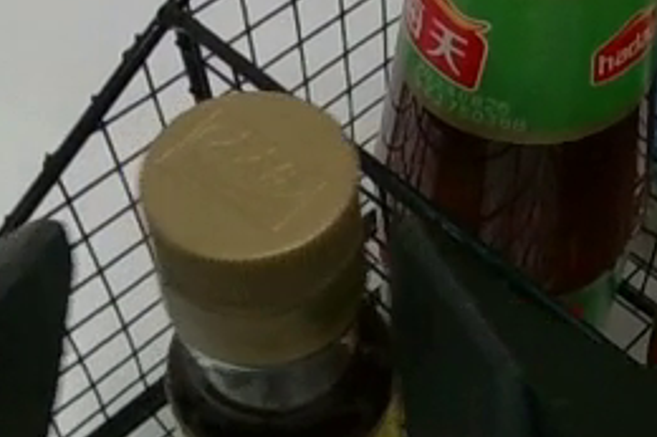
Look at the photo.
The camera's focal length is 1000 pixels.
is the shaker lid at <246, 188> over 0.041 metres wide
A) No
B) Yes
Answer: A)
How long is it, the shaker lid at <246, 188>?
A) 0.03 metres
B) 0.12 metres
C) 0.23 metres
D) 0.06 metres
Answer: A)
